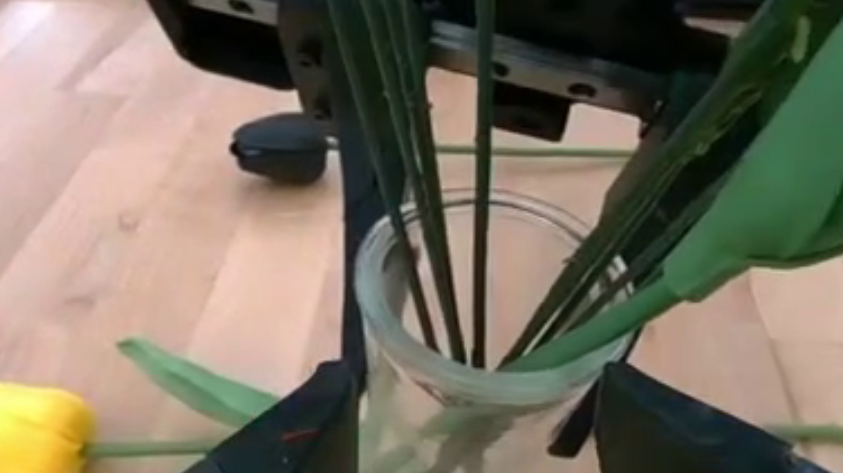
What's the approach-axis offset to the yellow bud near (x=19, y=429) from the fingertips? The yellow bud near (x=19, y=429): 102 millimeters.
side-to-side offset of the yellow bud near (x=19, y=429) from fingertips Approximately 135 millimeters to the left.
